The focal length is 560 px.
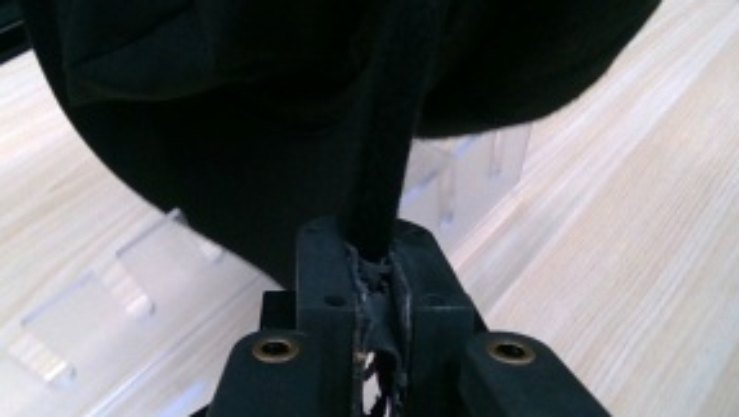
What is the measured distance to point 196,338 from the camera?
242mm

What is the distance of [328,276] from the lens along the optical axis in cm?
8.9

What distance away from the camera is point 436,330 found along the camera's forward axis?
0.080m

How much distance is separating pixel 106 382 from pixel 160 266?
5.5 centimetres

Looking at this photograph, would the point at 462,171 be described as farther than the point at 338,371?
Yes

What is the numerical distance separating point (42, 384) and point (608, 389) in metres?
0.219

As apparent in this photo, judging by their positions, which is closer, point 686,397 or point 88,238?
point 686,397

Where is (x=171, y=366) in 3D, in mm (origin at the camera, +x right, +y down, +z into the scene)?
(-87, 69, 233)

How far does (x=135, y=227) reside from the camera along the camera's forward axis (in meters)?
0.295

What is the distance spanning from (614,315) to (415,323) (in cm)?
20.3

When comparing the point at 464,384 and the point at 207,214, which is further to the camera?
the point at 207,214

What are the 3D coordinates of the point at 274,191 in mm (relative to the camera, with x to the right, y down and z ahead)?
(-31, -5, 181)

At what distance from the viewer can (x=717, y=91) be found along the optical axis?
361mm

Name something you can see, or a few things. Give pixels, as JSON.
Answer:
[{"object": "cloth", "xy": [284, 57]}]

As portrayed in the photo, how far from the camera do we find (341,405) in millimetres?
80

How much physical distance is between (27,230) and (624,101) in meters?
0.358

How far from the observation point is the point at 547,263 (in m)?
0.274

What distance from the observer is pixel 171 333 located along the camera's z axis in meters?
0.233
